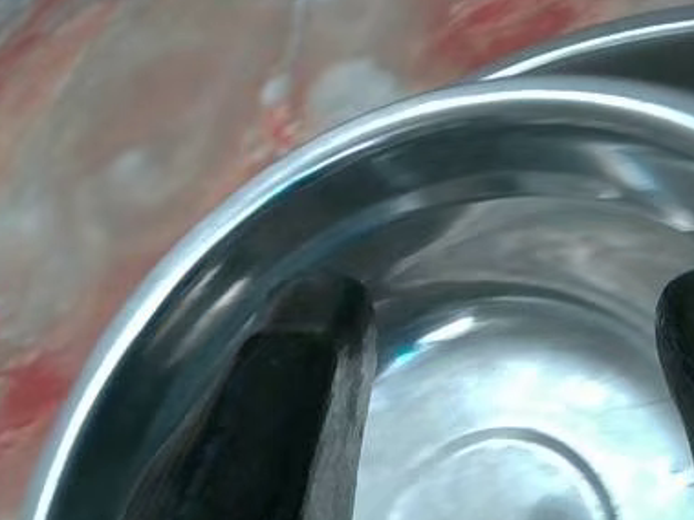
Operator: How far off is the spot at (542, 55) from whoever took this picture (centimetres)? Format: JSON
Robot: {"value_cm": 15.1}
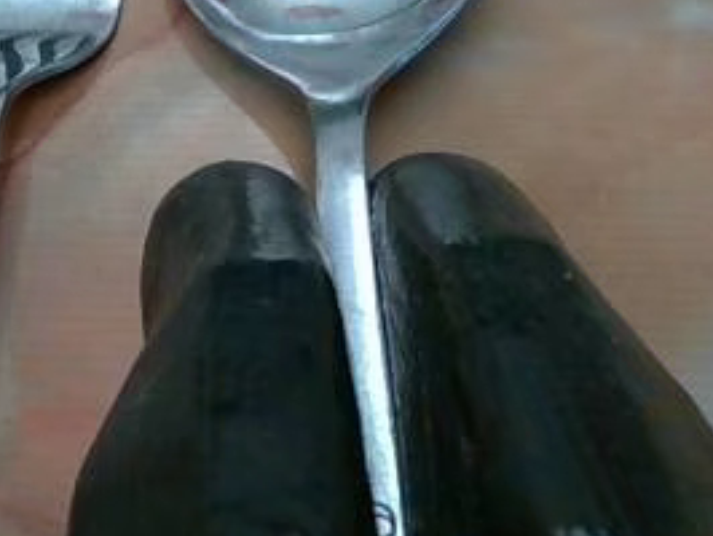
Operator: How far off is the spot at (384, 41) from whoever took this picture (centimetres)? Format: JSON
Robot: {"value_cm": 13.0}
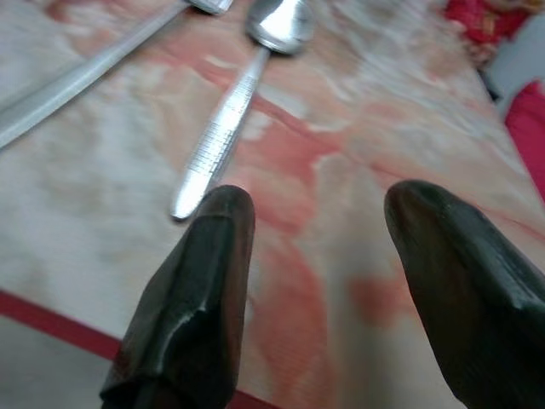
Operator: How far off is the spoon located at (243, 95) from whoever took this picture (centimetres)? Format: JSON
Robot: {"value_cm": 15.9}
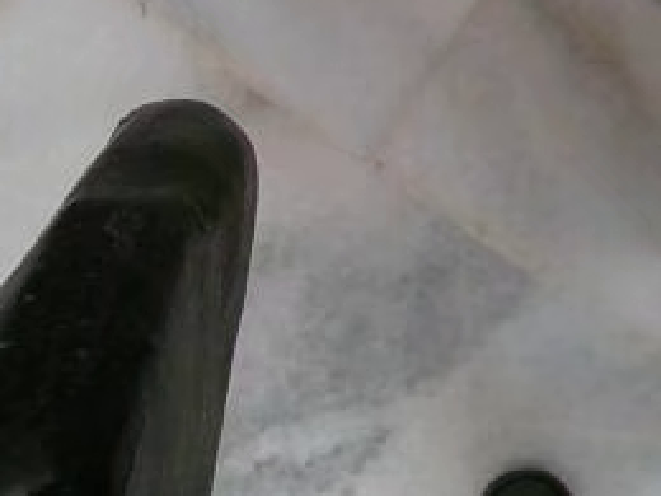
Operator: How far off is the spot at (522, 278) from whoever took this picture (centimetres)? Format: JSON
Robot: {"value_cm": 66.9}
